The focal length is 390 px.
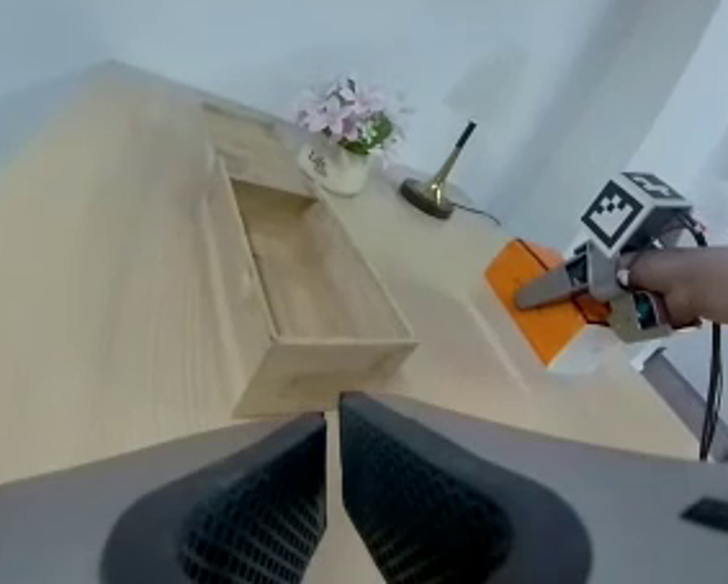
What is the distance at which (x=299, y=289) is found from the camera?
367 mm

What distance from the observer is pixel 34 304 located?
21.1cm

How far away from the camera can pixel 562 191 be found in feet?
3.934

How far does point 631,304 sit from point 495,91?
0.507m

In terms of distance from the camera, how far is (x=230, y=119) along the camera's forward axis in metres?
0.464

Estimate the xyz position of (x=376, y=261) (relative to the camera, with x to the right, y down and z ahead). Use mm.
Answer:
(18, -41, 522)

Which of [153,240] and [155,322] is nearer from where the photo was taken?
[155,322]

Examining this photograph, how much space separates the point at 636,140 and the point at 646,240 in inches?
38.98

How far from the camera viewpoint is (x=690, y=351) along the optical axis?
11.731 ft

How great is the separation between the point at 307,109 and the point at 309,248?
0.268 metres

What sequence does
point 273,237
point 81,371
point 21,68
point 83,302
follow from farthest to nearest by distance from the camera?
1. point 21,68
2. point 273,237
3. point 83,302
4. point 81,371

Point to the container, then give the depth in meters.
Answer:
[309,361], 0.236 meters

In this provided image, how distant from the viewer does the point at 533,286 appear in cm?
42.4

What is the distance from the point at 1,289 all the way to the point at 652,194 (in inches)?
21.07

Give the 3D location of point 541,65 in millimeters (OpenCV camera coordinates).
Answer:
(536, -643, 962)

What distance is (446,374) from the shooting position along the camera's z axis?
1.338 ft

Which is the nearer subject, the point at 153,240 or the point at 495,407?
the point at 153,240

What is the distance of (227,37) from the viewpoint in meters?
0.657
